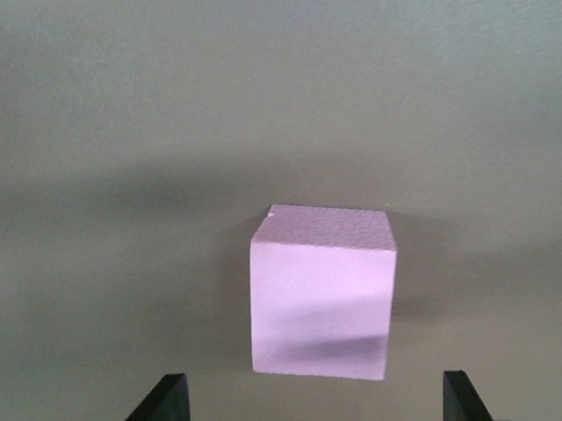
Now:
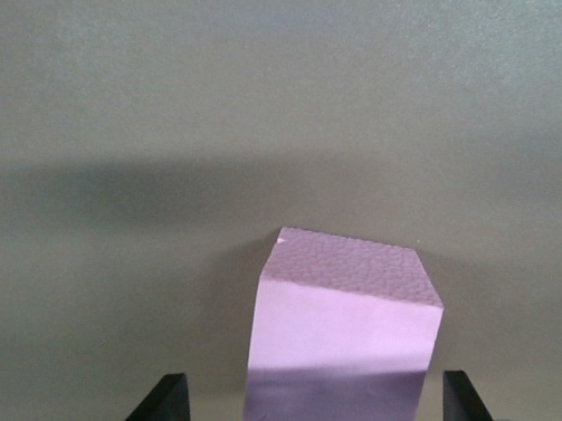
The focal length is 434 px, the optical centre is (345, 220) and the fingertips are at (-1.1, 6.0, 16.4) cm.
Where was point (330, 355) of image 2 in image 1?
[313, 297]
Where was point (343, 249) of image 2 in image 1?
[322, 216]
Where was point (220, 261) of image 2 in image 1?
[225, 239]
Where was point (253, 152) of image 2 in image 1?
[242, 145]
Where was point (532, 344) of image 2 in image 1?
[492, 282]
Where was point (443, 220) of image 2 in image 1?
[405, 185]
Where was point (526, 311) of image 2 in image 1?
[485, 254]
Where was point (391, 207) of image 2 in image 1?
[361, 178]
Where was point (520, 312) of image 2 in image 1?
[479, 255]
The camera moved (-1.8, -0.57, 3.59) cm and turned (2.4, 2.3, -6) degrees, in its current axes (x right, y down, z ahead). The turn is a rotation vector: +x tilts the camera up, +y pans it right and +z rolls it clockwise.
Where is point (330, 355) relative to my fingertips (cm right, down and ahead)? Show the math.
In image 1: (313, 297)
Lens distortion: small
With the camera's turn undone = (313, 297) rotated by (-2.4, -2.3, 6) degrees = (286, 311)
Shift in x = 286 − 330 = -44 px
Pixels from centre = 286 − 345 = -59 px
Depth = (focal length × move right − pixels from centre × move ahead) / shift = (434 × (-1.8) − (-59) × 3.59) / (-44) = (-781.2 − (-211.81)) / (-44) = -569.39 / (-44) = 12.9 cm
Right of the camera = (x − centre x) × depth / focal length = (330 − 345) × 12.9 / 434 = -0.4 cm
Down from the camera = (y − centre y) × depth / focal length = (355 − 220) × 12.9 / 434 = 4.0 cm
Offset = (right, down, depth) − fingertips = (-0.4, 4.0, 12.9) − (-1.1, 6.0, 16.4) = (0.7, -2.0, -3.5) cm
Between the fingers? no
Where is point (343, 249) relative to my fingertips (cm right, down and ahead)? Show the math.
In image 1: (322, 216)
Lens distortion: small
With the camera's turn undone = (322, 216) rotated by (-2.4, -2.3, 6) degrees = (304, 231)
Shift in x = 304 − 343 = -39 px
Pixels from centre = 304 − 345 = -41 px
Depth = (focal length × move right − pixels from centre × move ahead) / shift = (434 × (-1.8) − (-41) × 3.59) / (-39) = (-781.2 − (-147.19)) / (-39) = -634.01 / (-39) = 16.3 cm
Right of the camera = (x − centre x) × depth / focal length = (343 − 345) × 16.3 / 434 = -0.1 cm
Down from the camera = (y − centre y) × depth / focal length = (249 − 220) × 16.3 / 434 = 1.1 cm
Offset = (right, down, depth) − fingertips = (-0.1, 1.1, 16.3) − (-1.1, 6.0, 16.4) = (1.0, -4.9, -0.1) cm
Between the fingers? no
